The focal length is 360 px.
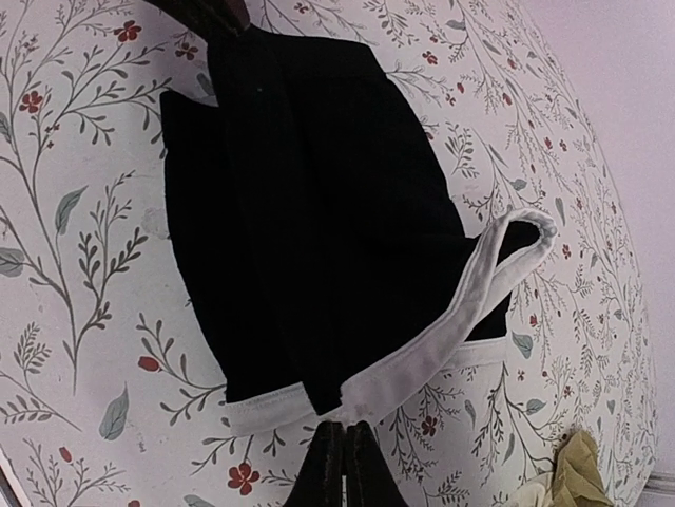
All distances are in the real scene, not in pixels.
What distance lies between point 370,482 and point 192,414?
12.9 centimetres

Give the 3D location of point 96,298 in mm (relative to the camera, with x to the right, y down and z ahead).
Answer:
(-120, 23, 148)

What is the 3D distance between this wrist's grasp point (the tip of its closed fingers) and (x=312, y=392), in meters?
0.084

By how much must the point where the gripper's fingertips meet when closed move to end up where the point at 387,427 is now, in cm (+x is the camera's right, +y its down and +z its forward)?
(2.8, 5.5, 10.7)

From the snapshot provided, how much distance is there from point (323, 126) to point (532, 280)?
221 millimetres

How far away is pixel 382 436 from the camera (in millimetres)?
198

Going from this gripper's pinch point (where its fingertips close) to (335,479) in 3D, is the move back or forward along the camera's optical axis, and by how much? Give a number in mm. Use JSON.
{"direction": "back", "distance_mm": 26}

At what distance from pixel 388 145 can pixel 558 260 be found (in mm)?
221

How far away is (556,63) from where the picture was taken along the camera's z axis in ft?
1.414

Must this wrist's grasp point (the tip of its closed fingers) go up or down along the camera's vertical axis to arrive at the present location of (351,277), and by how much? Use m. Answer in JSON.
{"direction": "up", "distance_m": 0.038}

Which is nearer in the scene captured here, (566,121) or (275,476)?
(275,476)

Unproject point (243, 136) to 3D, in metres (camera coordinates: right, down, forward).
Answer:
(-0.052, -0.062, 0.184)

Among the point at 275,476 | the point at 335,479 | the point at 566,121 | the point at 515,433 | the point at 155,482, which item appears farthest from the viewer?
the point at 566,121

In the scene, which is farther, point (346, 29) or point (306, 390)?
point (346, 29)

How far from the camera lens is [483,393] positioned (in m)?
0.238

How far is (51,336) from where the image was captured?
0.134 meters

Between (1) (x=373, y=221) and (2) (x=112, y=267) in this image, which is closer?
(2) (x=112, y=267)

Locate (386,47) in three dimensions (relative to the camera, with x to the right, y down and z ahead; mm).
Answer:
(39, -170, 266)

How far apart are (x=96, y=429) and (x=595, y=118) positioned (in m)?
0.655

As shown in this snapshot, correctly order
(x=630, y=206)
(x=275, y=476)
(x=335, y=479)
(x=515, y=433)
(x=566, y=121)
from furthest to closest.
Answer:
(x=630, y=206)
(x=566, y=121)
(x=515, y=433)
(x=275, y=476)
(x=335, y=479)

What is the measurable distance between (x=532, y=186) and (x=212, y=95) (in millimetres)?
293

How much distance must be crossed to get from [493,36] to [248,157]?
360 mm

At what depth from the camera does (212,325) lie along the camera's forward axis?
6.60 inches

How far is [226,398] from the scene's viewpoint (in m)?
0.165

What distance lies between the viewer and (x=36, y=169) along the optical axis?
0.142 meters

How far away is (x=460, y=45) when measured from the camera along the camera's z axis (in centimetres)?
31.6

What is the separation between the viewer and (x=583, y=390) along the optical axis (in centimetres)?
30.1
